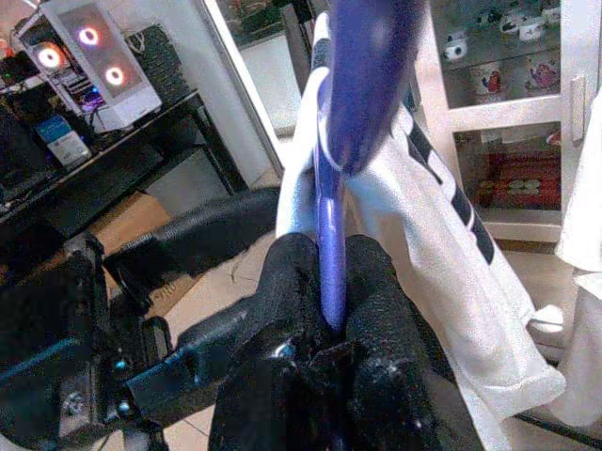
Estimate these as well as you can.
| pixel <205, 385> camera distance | 0.117 m |
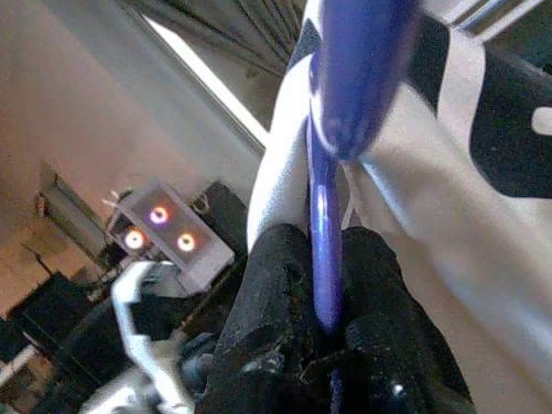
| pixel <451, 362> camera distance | 0.062 m |
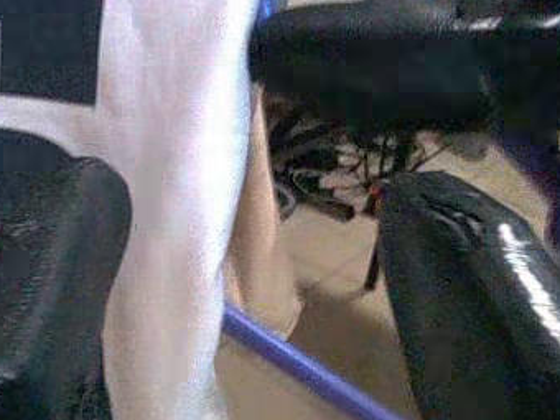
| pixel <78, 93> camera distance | 0.161 m |
